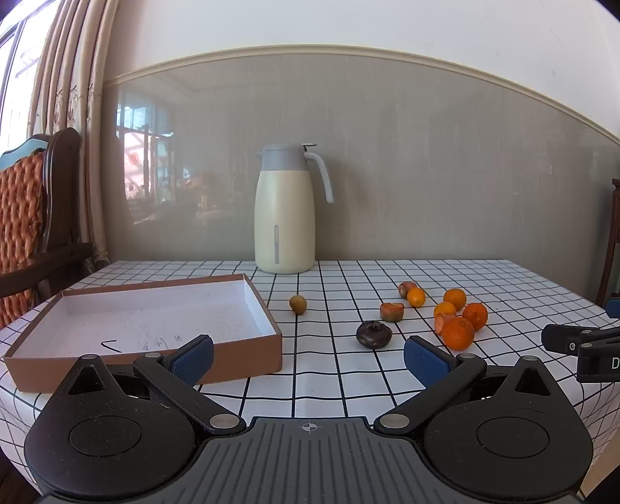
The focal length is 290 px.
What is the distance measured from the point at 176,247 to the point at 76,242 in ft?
1.082

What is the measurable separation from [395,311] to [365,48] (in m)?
0.680

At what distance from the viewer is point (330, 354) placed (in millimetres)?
334

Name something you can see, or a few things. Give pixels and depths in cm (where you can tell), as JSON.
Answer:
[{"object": "small yellow-green fruit", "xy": [297, 304], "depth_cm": 42.9}, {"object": "wooden chair", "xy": [35, 217]}, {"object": "shallow brown box", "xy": [240, 361], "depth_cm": 27.5}, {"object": "dark round fruit", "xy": [373, 334], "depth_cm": 33.7}, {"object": "cream jug", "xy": [285, 211], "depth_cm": 58.2}]

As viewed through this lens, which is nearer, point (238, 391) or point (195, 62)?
point (238, 391)

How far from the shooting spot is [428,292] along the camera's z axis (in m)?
0.513

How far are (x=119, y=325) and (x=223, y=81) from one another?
2.097 feet

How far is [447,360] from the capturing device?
9.7 centimetres

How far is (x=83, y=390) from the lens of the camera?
6.6cm

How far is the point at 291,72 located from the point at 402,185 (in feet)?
1.367

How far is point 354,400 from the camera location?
253 millimetres

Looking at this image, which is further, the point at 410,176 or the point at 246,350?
the point at 410,176

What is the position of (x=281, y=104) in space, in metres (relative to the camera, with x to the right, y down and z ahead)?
(-0.070, -0.416, 0.649)

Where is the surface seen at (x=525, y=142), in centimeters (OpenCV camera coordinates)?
(68.5, -39.8, 66.2)

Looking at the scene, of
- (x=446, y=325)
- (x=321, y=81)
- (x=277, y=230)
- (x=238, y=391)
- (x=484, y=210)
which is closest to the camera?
(x=238, y=391)

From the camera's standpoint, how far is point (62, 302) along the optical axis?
348mm

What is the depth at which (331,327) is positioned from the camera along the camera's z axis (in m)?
0.399

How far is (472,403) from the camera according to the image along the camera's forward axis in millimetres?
62
